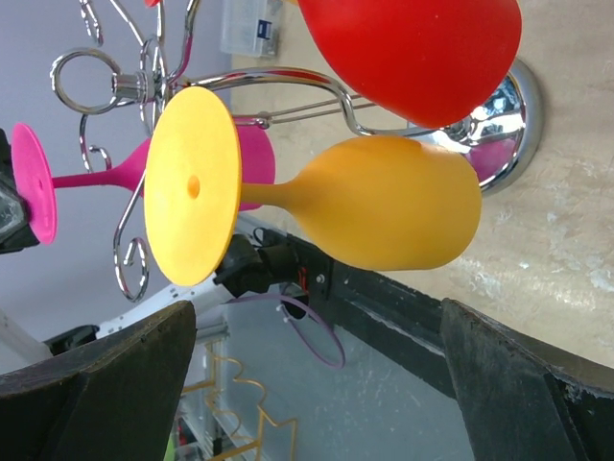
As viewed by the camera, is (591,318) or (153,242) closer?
(153,242)

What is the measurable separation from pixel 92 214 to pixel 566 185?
765 mm

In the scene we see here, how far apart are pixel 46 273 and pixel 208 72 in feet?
1.591

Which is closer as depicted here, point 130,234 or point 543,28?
point 543,28

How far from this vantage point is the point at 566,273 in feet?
1.192

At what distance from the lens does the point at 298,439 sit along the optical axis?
767mm

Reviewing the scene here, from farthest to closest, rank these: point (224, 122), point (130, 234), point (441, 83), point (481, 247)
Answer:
point (130, 234) > point (481, 247) > point (441, 83) > point (224, 122)

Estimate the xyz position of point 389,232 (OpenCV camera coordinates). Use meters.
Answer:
(0.040, 0.001, 0.203)

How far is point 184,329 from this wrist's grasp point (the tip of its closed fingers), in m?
0.045

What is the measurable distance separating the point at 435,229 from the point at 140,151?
20.8 centimetres

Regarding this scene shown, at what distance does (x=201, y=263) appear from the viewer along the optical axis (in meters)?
0.149

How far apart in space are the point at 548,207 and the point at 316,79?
25.5 cm

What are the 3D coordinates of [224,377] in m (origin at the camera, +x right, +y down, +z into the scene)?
(-0.201, 0.358, 1.012)

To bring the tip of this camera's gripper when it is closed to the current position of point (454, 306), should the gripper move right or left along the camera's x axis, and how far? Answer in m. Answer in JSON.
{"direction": "right", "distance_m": 0.044}

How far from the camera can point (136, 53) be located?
76.2 cm

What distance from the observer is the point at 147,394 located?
106mm

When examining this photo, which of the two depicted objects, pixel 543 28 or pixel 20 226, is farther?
pixel 543 28

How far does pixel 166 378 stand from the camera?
0.390 ft

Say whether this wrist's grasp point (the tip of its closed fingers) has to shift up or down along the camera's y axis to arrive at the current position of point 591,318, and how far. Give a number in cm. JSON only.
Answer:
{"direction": "down", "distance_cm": 4.8}

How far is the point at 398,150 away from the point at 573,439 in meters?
0.166

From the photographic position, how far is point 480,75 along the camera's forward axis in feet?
0.664

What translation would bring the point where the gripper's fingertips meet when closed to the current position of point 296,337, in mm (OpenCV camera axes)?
(-21, 161, 590)

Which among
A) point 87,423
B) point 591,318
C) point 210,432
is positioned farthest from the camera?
point 210,432

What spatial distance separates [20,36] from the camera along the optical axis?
66.7 centimetres

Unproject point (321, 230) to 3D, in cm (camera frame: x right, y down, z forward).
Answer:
(0.7, 0.0, 20.6)

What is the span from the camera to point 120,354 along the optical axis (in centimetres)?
9.3
